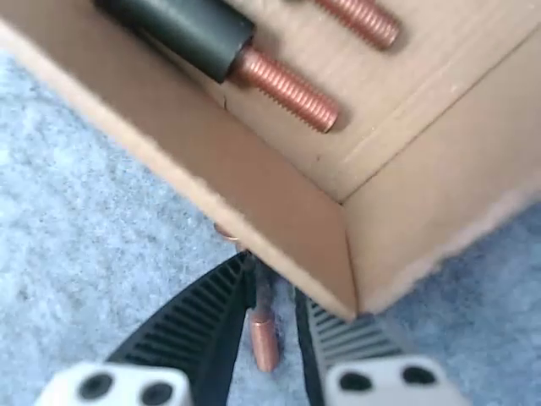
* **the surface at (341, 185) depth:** 12.1 centimetres
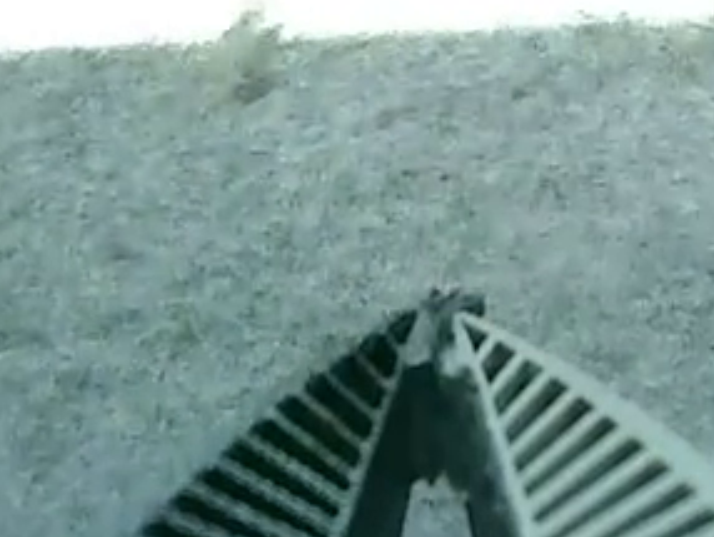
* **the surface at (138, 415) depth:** 23.7 centimetres
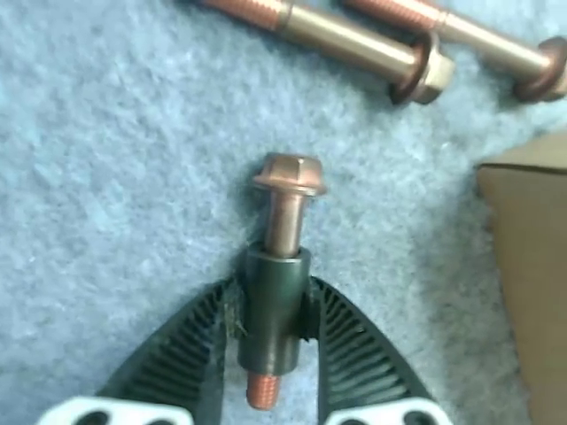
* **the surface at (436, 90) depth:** 10.6 centimetres
